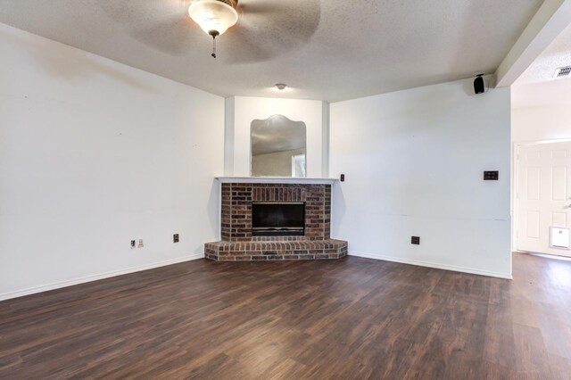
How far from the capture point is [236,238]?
4.44 meters

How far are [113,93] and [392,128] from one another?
368 centimetres

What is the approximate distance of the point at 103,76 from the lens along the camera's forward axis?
3260mm

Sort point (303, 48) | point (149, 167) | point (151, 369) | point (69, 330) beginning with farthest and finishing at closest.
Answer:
point (149, 167) > point (303, 48) > point (69, 330) > point (151, 369)

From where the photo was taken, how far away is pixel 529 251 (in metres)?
4.92

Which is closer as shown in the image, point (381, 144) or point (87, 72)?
point (87, 72)

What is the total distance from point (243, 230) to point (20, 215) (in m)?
2.55

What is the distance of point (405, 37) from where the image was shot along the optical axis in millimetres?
2709

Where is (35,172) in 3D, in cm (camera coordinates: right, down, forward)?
(-241, -17, 279)

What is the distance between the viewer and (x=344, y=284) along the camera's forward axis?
10.5ft

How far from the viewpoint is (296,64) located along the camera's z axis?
3340 mm

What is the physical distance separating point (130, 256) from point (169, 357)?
209cm

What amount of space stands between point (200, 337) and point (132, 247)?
2.00 m

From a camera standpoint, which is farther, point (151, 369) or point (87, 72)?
point (87, 72)

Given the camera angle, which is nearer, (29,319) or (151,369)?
(151,369)

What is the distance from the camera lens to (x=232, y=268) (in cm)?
376

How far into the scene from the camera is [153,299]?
2.72 meters

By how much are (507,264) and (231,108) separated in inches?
169

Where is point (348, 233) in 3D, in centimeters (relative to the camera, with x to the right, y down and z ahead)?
(101, 69, 465)

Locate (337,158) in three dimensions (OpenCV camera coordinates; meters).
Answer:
(0.86, -0.52, 4.77)

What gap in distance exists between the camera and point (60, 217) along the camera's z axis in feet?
9.66

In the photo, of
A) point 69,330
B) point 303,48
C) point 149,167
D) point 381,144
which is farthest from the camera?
point 381,144

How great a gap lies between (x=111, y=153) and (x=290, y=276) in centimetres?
251
